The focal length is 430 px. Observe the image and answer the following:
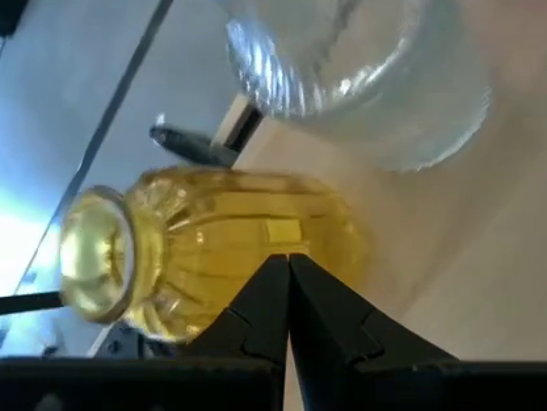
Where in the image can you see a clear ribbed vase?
(356,51)

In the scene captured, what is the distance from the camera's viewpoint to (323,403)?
0.245ft

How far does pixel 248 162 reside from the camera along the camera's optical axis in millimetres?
216

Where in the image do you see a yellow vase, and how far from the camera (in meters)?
(197, 265), 0.118 meters

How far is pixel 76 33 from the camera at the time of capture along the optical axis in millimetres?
1954

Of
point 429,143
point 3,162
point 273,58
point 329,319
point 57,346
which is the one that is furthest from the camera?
point 3,162

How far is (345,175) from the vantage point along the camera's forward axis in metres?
0.187

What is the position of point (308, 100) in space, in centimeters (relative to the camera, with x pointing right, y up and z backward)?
(0.9, 2.6, -10.6)

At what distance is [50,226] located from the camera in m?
1.953

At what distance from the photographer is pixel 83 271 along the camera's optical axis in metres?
0.114

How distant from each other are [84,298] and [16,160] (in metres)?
2.450

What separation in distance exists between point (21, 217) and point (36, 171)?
25.4cm

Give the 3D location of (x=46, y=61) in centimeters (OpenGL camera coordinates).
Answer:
(-115.2, 73.2, -207.9)

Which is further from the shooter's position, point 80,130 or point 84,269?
point 80,130

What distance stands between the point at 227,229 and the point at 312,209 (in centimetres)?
4.1

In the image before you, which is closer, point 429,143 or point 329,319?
point 329,319

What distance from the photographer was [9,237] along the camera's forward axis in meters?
2.147

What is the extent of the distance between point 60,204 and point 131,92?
643mm

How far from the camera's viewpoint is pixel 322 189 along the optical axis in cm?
17.4
